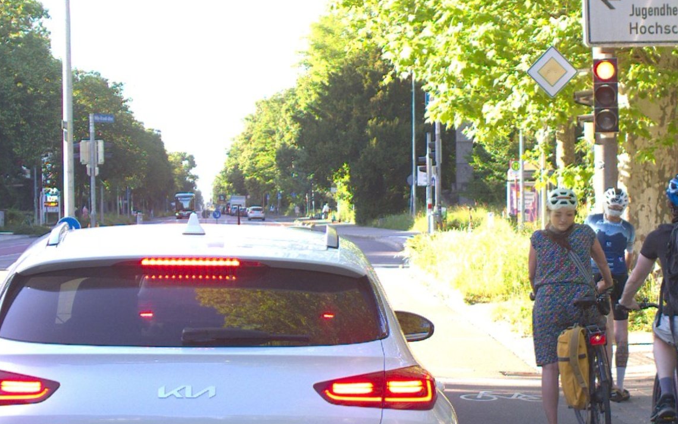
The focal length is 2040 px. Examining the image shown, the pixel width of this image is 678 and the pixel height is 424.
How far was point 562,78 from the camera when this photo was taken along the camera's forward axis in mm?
22490

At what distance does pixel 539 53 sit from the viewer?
80.3 ft

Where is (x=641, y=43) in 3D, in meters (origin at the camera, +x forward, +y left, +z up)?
(22.28, -3.29, 1.82)

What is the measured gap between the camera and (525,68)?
86.5ft

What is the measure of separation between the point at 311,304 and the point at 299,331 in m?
0.26

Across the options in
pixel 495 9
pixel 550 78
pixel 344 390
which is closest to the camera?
pixel 344 390

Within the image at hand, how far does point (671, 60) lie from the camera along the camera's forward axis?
25.7 m

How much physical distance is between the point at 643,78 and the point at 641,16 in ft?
3.63

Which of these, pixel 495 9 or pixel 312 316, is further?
pixel 495 9

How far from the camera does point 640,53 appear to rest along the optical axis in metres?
25.7

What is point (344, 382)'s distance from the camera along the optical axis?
6.22 metres

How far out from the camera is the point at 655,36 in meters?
22.3

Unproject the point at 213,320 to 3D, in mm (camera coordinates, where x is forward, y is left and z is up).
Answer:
(6195, 380, -328)

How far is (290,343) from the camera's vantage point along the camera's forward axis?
20.3 ft

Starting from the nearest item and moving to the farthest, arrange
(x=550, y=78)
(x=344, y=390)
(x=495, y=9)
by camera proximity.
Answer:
(x=344, y=390) < (x=550, y=78) < (x=495, y=9)

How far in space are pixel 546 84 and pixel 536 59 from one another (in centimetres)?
164

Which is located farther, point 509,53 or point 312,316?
point 509,53

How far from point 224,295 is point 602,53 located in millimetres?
18307

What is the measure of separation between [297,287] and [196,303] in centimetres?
34

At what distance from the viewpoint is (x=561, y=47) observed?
79.9 feet

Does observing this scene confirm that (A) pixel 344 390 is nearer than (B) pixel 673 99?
Yes

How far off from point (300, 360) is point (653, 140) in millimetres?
20136

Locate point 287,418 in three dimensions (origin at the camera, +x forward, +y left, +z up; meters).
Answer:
(6.13, 0.15, -0.62)
